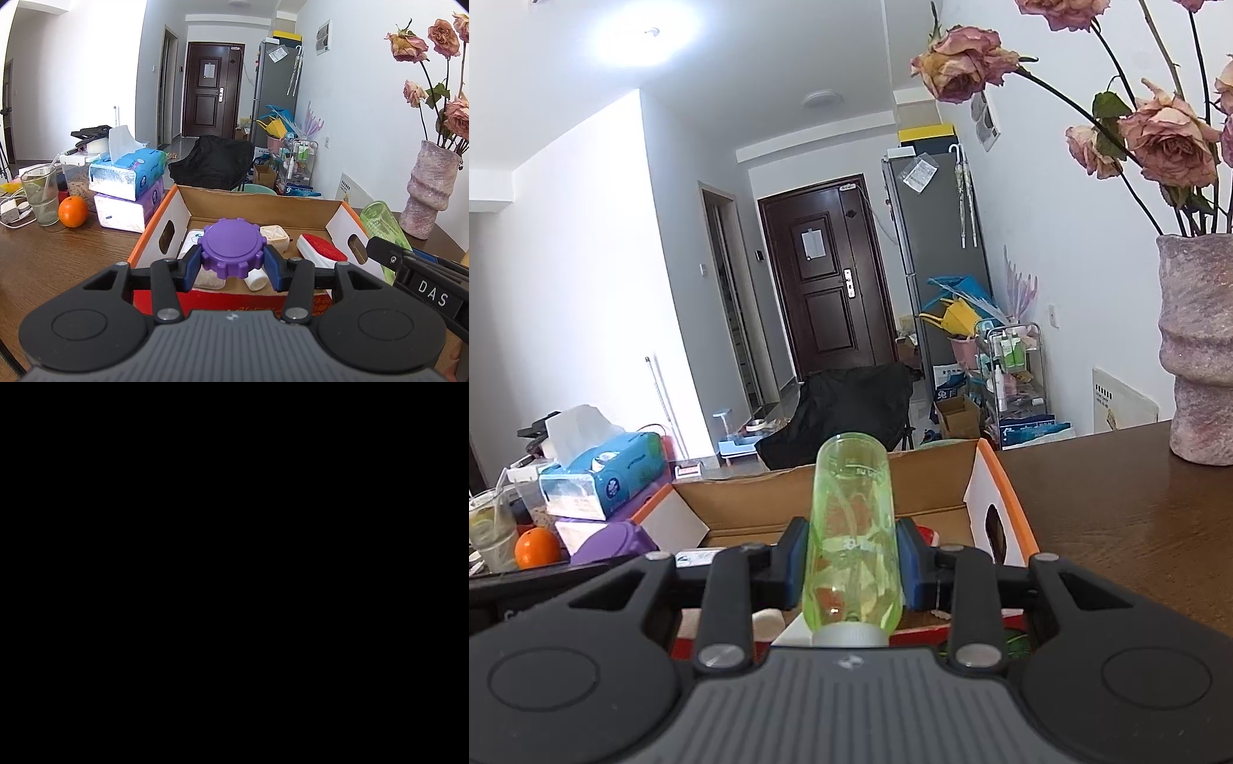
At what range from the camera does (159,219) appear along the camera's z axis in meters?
0.287

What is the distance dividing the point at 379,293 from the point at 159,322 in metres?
0.075

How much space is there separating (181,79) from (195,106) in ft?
2.122

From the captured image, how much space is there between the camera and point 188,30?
3466 millimetres

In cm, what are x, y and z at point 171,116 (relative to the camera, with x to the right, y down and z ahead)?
(-109.2, -139.5, 355.8)

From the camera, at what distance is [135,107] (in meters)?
2.226

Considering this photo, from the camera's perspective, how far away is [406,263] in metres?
0.099

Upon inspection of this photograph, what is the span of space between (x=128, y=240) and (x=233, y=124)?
14.092 ft

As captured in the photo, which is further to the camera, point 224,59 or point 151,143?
point 224,59

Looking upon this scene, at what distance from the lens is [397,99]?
772mm

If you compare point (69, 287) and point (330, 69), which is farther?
point (330, 69)

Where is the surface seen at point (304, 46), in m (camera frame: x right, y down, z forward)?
(0.901, -1.907, 2.225)

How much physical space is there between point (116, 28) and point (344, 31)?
243.0 centimetres

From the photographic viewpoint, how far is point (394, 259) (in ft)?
0.383

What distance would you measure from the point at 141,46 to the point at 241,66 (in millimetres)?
2393

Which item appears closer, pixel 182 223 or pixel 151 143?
pixel 182 223

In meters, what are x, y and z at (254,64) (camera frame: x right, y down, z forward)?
(0.415, -2.599, 3.786)

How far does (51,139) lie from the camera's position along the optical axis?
2.309 metres

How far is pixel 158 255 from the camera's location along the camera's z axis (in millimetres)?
256

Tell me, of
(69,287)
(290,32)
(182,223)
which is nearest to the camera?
(69,287)

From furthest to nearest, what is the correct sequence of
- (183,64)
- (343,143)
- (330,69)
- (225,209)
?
(183,64) > (330,69) > (343,143) > (225,209)

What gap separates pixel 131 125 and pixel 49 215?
7.661 ft

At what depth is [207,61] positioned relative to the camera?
3787 mm
